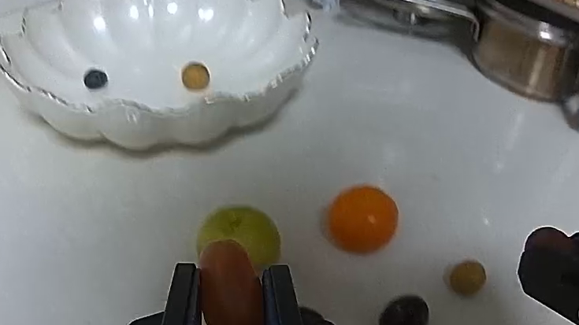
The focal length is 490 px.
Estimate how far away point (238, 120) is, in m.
0.365
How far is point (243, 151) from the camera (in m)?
0.387
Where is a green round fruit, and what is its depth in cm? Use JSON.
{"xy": [246, 226], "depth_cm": 26.3}
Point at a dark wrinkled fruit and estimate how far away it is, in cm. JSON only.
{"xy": [404, 318], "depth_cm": 23.9}
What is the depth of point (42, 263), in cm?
28.8
